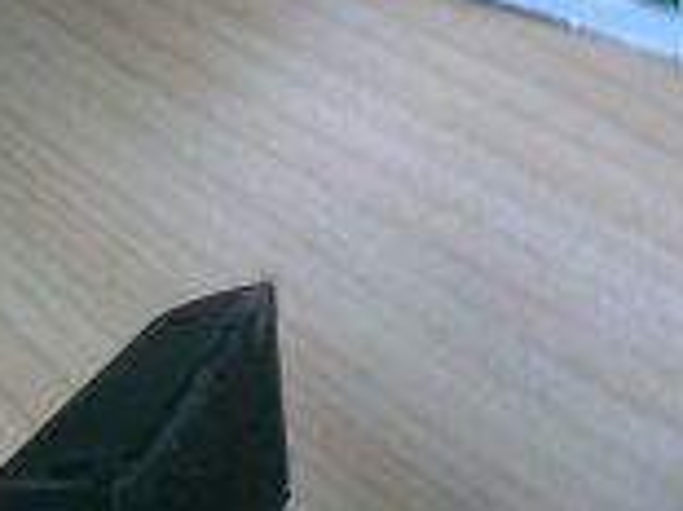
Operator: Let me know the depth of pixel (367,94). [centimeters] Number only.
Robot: 14.9
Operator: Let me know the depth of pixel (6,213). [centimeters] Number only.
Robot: 14.2
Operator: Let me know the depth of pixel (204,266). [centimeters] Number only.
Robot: 13.7
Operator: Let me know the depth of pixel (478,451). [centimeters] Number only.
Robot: 12.2
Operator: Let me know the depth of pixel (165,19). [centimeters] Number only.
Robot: 15.7
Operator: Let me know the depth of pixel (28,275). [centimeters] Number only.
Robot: 13.7
